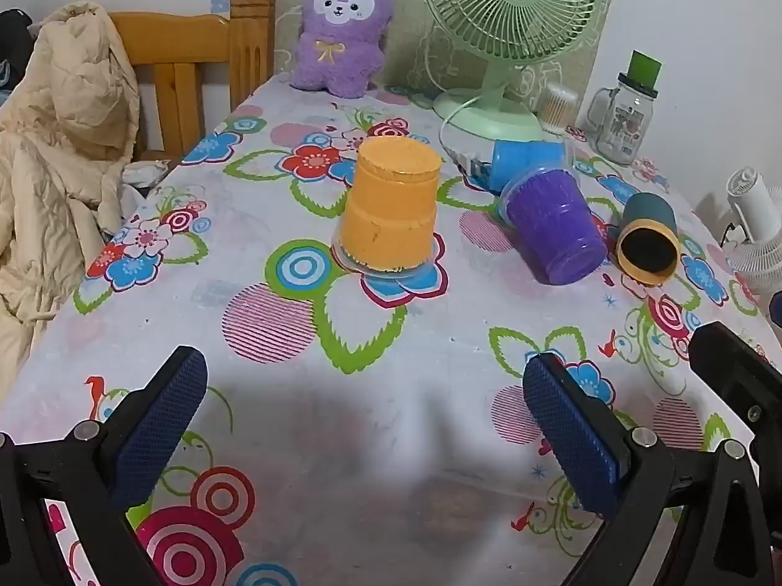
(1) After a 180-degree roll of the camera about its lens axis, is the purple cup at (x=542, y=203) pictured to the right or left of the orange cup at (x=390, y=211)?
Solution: left
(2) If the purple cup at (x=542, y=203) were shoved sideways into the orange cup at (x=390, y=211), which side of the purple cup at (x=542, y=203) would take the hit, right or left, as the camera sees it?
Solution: left
